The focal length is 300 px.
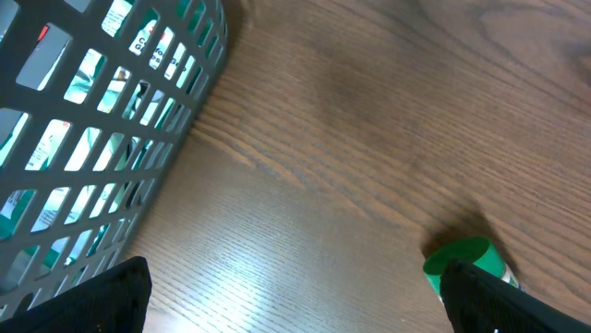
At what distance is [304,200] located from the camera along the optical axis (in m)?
0.326

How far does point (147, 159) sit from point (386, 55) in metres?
0.268

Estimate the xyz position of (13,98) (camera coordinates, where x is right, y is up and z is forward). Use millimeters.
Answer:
(-112, 27, 117)

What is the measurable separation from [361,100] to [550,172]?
0.217 metres

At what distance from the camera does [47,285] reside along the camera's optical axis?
7.76 inches

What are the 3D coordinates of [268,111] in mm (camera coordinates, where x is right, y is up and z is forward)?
(-33, 62, 333)

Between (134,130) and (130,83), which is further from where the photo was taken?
(134,130)

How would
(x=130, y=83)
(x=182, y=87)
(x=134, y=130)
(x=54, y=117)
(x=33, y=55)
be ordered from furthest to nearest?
(x=33, y=55)
(x=182, y=87)
(x=134, y=130)
(x=130, y=83)
(x=54, y=117)

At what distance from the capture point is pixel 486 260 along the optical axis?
263 millimetres

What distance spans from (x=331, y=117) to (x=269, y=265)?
0.174m

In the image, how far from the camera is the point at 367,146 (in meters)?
0.327

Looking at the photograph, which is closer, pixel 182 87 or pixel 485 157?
pixel 182 87

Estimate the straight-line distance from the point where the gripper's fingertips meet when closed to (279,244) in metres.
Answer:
0.235

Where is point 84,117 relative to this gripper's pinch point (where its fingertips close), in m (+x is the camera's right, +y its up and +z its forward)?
(-0.112, 0.060, 0.062)

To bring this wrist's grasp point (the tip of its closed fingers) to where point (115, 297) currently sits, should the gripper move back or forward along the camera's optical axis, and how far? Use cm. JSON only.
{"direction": "back", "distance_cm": 1.7}

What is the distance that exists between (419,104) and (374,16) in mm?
111

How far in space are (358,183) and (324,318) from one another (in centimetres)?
14.8

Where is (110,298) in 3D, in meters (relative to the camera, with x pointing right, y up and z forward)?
(-0.048, -0.033, 0.075)

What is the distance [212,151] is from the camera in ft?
1.091

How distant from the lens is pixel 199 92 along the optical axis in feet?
1.015

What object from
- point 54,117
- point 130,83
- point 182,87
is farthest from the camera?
point 182,87

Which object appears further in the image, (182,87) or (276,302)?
(276,302)

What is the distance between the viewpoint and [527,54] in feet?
1.072

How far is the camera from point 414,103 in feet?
1.077

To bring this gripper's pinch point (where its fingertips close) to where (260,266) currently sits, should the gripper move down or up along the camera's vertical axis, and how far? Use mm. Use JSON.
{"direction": "down", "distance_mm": 74}

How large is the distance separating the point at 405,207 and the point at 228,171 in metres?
0.196

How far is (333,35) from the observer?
0.336 metres
